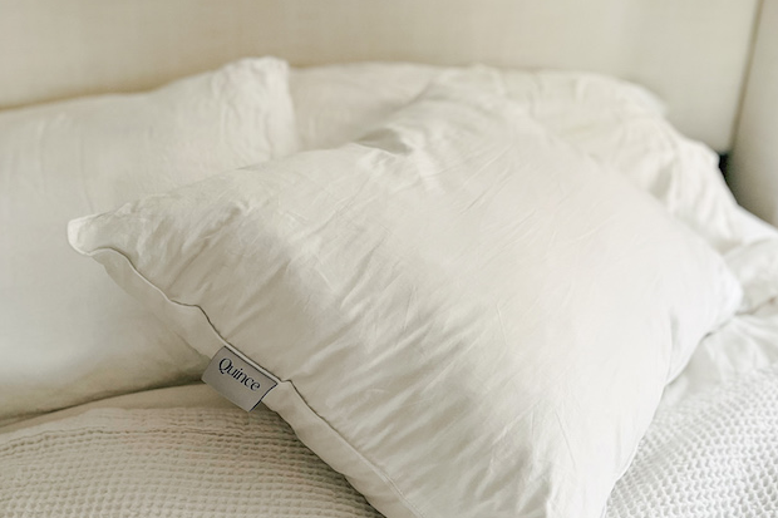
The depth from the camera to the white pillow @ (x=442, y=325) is 40.0 in.
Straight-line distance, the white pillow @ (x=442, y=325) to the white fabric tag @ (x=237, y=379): 6.5 in.
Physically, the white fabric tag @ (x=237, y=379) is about 1.9 in in length.
